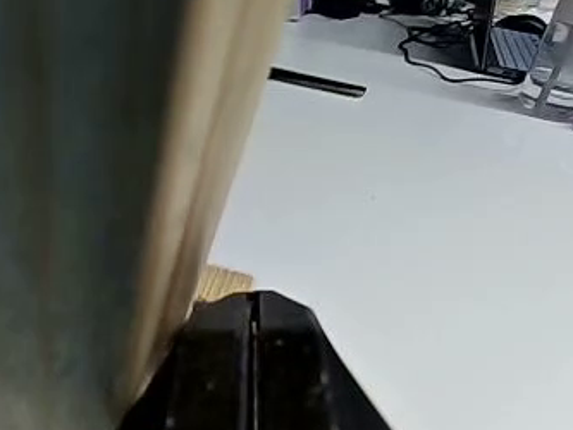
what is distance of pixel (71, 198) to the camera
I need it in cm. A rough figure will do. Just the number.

6

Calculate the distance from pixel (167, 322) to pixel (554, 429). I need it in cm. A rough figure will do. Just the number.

27

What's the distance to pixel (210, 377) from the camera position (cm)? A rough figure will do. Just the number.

7

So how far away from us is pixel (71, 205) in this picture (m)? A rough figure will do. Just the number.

0.06

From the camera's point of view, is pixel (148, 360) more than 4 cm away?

Yes.

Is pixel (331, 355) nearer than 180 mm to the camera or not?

Yes.

